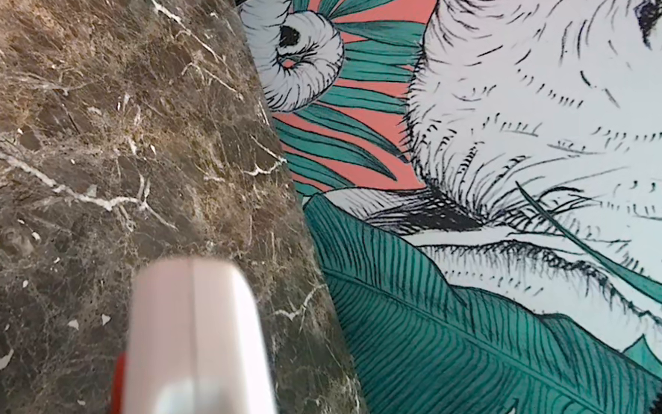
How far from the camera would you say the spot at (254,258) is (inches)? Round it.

The depth is 22 inches.

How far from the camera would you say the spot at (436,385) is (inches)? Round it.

The depth is 31 inches.

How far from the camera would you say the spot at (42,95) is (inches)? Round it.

The depth is 12 inches.

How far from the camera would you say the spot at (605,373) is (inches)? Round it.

The depth is 29 inches.

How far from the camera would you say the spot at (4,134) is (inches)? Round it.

The depth is 10 inches.

